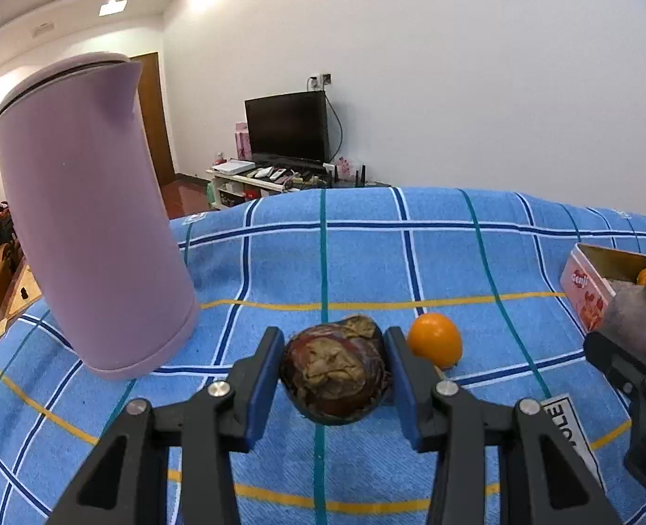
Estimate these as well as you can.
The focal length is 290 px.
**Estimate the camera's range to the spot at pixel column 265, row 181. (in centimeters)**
Approx. 171.8 centimeters

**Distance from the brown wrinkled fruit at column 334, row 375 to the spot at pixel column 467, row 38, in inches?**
Approx. 56.9 inches

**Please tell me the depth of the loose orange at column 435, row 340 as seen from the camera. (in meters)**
Approx. 0.169 meters

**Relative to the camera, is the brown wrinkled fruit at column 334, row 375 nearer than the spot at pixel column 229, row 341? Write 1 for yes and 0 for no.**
1

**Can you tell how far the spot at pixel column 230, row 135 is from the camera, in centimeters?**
Approx. 245.1 centimeters

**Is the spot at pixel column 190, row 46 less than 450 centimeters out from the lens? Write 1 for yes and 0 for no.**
1

